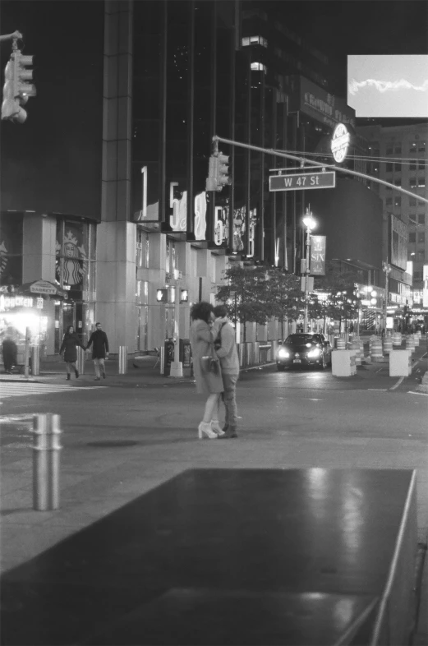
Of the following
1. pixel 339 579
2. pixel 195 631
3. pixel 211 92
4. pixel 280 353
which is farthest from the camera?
pixel 211 92

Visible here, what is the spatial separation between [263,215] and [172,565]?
63.1m

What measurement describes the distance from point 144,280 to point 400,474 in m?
44.6

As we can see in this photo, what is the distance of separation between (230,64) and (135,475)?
48807mm

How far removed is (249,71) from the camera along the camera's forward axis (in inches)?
2372

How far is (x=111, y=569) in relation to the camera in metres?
3.76

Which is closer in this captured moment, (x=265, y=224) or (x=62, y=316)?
(x=62, y=316)

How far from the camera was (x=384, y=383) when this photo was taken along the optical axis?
29.2 m

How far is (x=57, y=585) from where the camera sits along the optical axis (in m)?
3.57

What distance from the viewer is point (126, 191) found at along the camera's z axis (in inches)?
1786

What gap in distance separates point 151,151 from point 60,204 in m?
6.67

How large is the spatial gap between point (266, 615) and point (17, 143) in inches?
1619

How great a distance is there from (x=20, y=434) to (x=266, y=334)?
65.0m

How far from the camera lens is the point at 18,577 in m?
3.72

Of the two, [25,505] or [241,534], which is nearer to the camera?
[241,534]

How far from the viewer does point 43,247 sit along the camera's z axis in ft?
139

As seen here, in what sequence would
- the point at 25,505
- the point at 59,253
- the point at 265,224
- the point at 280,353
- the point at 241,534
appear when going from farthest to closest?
the point at 265,224, the point at 59,253, the point at 280,353, the point at 25,505, the point at 241,534

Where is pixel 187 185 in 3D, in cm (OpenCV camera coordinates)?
(-147, -770, 4947)

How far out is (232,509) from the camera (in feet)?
16.1

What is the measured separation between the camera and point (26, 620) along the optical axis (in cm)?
317

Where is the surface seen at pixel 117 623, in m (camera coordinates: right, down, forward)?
(-0.33, 1.04, 3.07)

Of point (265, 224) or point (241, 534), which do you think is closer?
point (241, 534)

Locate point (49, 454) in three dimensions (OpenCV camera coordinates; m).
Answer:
(-1.48, 1.19, 7.95)
